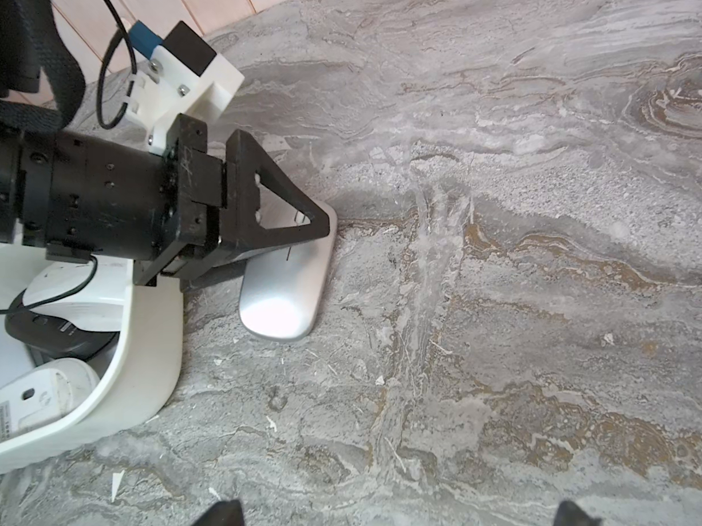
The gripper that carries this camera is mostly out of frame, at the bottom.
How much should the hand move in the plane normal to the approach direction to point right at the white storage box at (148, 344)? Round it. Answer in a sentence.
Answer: Shift 0.18 m to the left and 0.06 m down.
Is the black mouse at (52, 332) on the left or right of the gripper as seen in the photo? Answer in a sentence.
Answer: I'm going with left.
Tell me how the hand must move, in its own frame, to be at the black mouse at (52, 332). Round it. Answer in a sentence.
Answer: Measured from the fingertips in the gripper's own frame, the black mouse at (52, 332) lies 0.28 m to the left, 0.07 m down and 0.20 m forward.
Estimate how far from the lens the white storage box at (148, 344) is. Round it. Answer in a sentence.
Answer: It's roughly 0.27 m from the lens.
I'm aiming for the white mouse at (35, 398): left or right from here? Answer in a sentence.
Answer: I'd say left.
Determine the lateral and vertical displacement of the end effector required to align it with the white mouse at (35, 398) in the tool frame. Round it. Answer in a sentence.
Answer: In gripper coordinates, pointing the fingers straight at the white mouse at (35, 398) calls for a shift of 0.27 m to the left and 0.10 m down.
